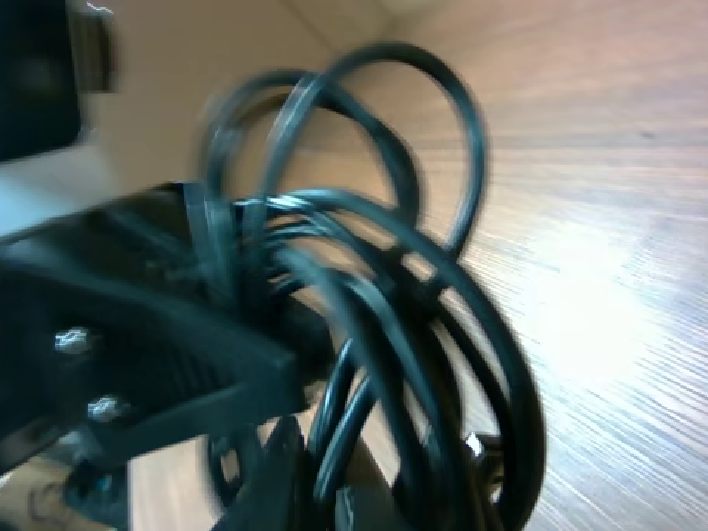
1. Seen from the camera, which is farther off, pixel 601,381 or pixel 568,298? Reply in plain English.
Given pixel 601,381 and pixel 568,298, the farther one from the lens is pixel 568,298.
2. Please compute the straight-line distance between pixel 601,381 and pixel 568,298. (Unit: inches) Reply in plain English.
The direct distance between pixel 601,381 and pixel 568,298 works out to 2.2 inches.
3. Give me the depth of pixel 164,264. (Unit: inches) Reply in plain English.
The estimated depth of pixel 164,264 from the camera is 4.5 inches.
4. Estimate the camera's range to pixel 44,267. (Unit: inches) Reply in plain English.
Measured from the camera, pixel 44,267 is 4.1 inches away.
5. What distance is there between pixel 164,264 and pixel 356,142, in inches? Reply in plain English.
Pixel 164,264 and pixel 356,142 sit about 22.1 inches from each other.
6. pixel 356,142 further from lens than pixel 148,331
yes
7. Estimate depth: pixel 549,189. (Unit: inches) Reply in plain English.
Along the camera's viewing axis, pixel 549,189 is 13.7 inches out.
